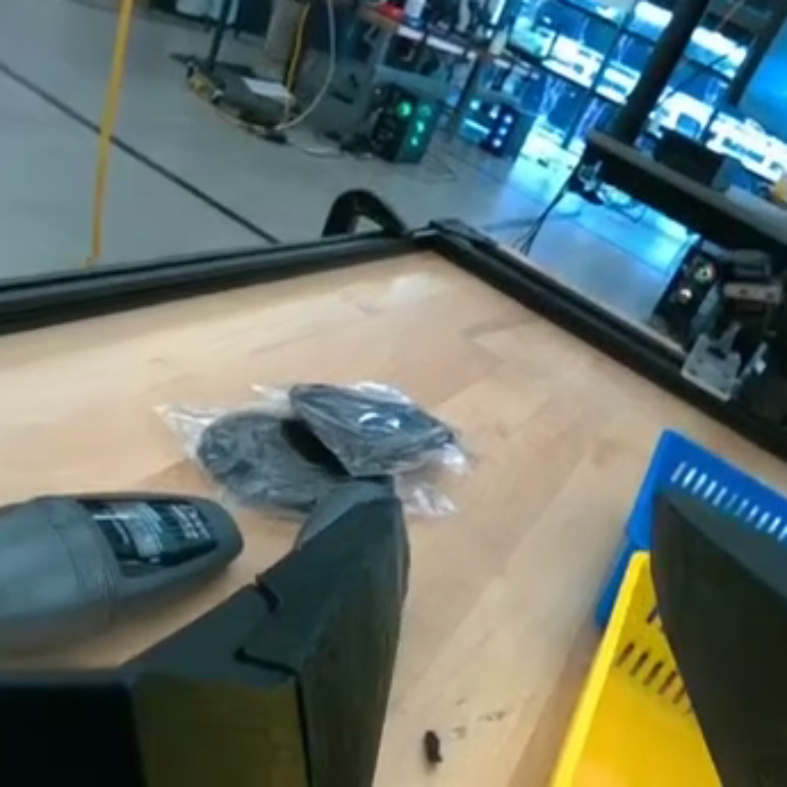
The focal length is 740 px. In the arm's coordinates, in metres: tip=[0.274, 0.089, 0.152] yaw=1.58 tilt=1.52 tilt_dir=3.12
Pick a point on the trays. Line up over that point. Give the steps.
Trays: at (635, 708)
Going straight down, the gripper lands: below the image
Error right in the image ≈ 0.137 m
Error up in the image ≈ 0.138 m
Image right, in the arm's axes = (cos(yaw), sin(yaw)) = (cos(1.58), sin(1.58)) = (-0.009, 1.000)
Image up, in the arm's axes = (-sin(yaw), cos(yaw)) = (-1.000, -0.009)
Move = error right × image right + error up × image up = 0.137 × (-0.009, 1.000) + 0.138 × (-1.000, -0.009) = (-0.139, 0.136) m
Goal = tip + move = (0.274, 0.089) + (-0.139, 0.136) = (0.135, 0.225) m
Length of the move = √((-0.139)² + 0.136²) = 0.194 m
Lined up to begin with (within 0.02 m)? 0.194 ≥ 0.02, so no
